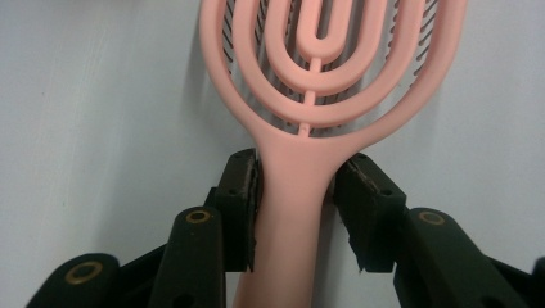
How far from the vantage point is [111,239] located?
11.7cm

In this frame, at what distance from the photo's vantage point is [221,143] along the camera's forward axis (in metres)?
0.12

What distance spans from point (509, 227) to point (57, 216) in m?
0.19

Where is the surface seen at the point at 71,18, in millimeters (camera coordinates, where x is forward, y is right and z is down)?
(123, -90, -61)

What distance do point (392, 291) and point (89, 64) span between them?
6.27 inches

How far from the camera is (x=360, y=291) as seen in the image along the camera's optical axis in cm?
11.1

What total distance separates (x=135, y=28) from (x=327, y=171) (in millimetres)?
106

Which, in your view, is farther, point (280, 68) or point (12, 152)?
point (12, 152)

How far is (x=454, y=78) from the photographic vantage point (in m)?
0.11

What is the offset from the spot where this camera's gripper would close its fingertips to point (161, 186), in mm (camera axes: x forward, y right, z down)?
(4, -56, 6)

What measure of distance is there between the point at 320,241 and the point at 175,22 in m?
0.11

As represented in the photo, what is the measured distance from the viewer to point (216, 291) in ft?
0.15

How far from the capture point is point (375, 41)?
0.267 ft

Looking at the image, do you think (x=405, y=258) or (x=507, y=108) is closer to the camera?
(x=405, y=258)

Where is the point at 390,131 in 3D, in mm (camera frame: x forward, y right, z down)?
(72, 31, -6)

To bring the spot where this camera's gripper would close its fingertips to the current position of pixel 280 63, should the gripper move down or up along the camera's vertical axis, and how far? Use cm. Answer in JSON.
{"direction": "up", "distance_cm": 3.5}

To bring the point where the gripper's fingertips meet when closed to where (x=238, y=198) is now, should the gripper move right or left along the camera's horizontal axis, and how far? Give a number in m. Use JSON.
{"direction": "left", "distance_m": 0.018}

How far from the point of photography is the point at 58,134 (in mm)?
121

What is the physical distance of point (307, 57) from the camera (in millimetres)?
85

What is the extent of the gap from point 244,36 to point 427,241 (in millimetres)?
73

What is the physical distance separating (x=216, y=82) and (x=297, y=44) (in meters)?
0.03

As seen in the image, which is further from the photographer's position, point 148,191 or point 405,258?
point 148,191

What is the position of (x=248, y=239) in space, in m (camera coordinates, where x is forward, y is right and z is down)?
(0.071, -0.006, 0.022)

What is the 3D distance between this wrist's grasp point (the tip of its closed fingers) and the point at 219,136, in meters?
0.04

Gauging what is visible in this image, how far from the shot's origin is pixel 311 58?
85 millimetres
